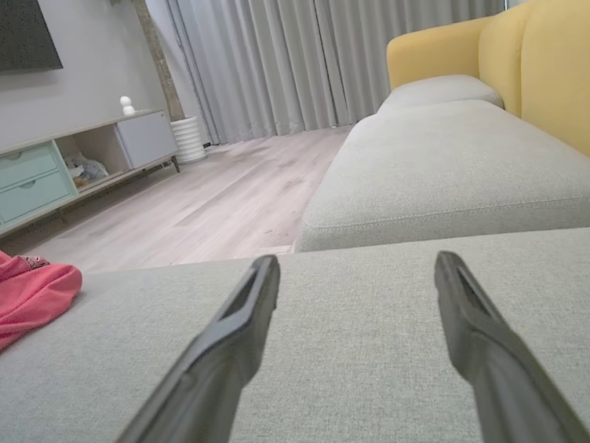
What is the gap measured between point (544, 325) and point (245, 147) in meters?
3.59

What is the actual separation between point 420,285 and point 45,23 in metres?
3.07

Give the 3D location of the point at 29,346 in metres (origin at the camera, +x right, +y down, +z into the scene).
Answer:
(-0.263, 0.125, 0.415)

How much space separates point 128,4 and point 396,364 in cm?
388.9

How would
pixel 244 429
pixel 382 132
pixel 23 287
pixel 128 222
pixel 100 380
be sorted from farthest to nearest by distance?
pixel 128 222 > pixel 382 132 > pixel 23 287 > pixel 100 380 > pixel 244 429

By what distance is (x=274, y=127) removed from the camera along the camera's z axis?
3.94 meters

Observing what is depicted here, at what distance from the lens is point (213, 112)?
4077mm

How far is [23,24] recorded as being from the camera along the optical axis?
2473mm

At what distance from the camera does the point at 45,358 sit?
0.38 metres

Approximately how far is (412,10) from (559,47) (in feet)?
8.72

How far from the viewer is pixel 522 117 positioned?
1.35 metres

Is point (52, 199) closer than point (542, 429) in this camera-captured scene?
No

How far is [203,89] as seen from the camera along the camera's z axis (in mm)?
4016

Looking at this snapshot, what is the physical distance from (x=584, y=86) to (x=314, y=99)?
311.7cm

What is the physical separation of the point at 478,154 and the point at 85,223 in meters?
2.29

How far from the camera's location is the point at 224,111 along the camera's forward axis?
13.234 feet

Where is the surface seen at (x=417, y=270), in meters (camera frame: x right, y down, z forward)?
(0.118, 0.047, 0.361)

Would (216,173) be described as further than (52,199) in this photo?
Yes

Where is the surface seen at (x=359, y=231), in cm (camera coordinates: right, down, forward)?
(10.6, 1.6, 62.5)

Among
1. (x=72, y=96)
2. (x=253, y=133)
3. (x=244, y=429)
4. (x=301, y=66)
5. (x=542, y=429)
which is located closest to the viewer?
(x=542, y=429)

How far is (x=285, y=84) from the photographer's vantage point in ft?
12.31

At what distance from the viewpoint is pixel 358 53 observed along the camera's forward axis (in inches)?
135.58

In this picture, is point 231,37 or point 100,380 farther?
point 231,37
